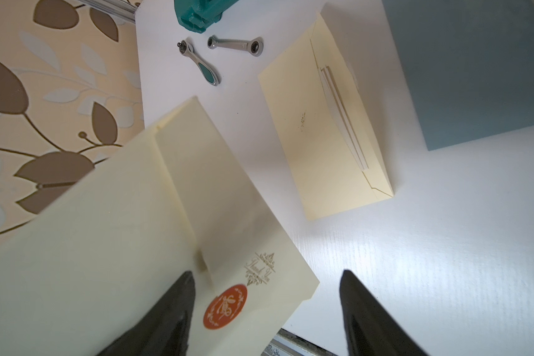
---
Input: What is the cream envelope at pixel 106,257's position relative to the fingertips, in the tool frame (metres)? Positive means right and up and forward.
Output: -0.061, 0.023, -0.006
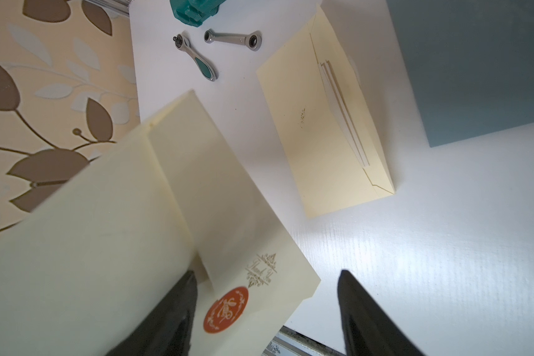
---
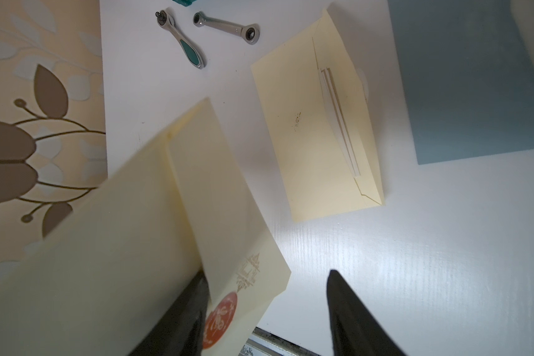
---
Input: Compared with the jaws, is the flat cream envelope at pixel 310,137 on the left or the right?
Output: right
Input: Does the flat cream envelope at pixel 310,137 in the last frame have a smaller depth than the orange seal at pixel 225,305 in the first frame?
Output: no
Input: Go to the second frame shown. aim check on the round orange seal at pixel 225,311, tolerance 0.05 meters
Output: yes
